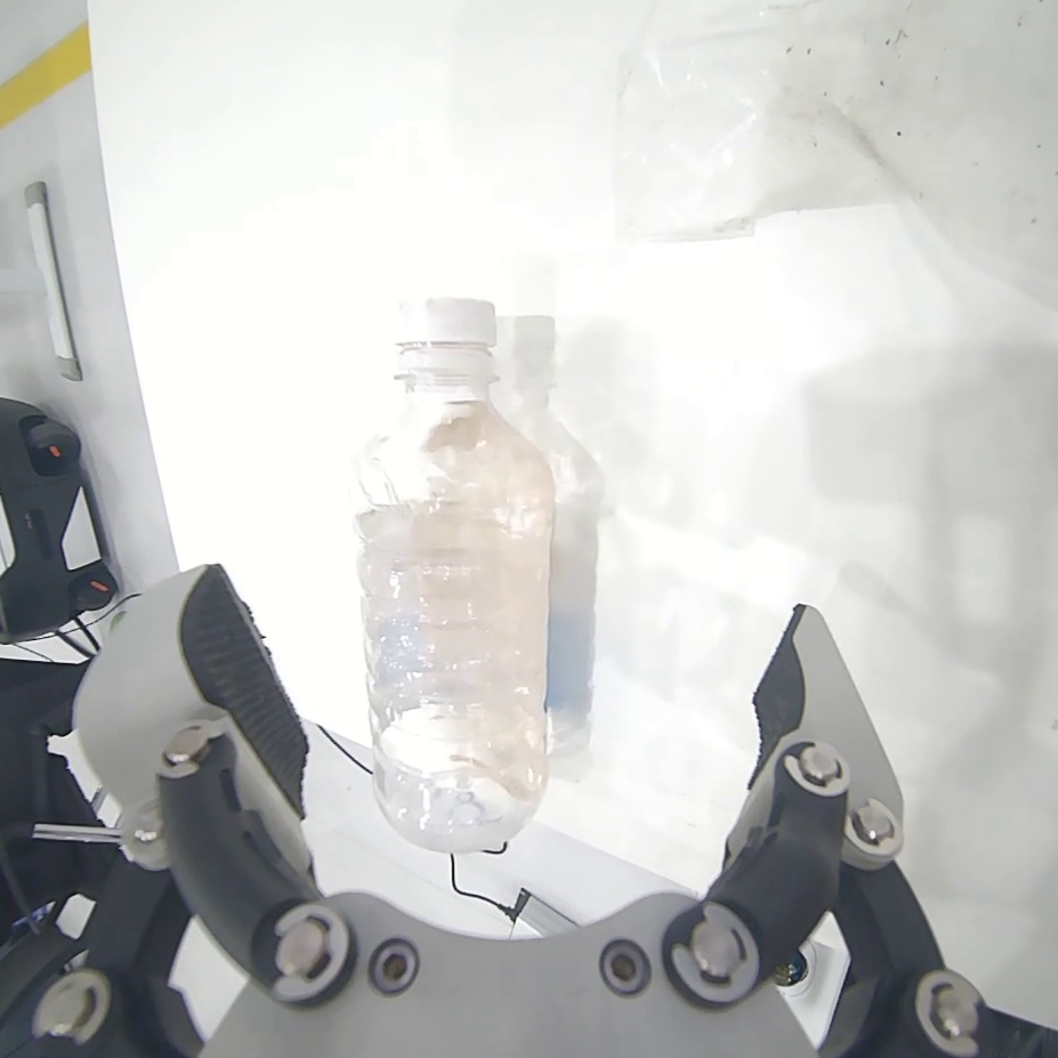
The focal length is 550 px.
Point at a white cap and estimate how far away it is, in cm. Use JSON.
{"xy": [437, 320], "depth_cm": 14.5}
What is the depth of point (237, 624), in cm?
10.8
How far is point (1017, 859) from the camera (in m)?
0.153
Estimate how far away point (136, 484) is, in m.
1.424
